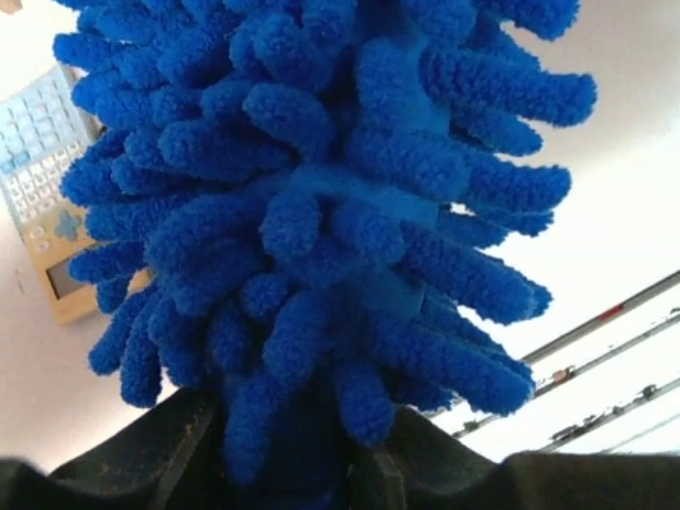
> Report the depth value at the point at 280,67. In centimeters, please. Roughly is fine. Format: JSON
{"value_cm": 9}
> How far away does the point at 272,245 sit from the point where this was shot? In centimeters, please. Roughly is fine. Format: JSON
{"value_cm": 9}
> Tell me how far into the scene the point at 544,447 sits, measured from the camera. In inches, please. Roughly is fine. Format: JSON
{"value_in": 13}
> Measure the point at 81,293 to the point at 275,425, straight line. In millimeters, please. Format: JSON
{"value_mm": 330}
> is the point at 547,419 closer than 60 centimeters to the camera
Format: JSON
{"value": true}
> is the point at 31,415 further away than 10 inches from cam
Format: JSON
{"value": true}
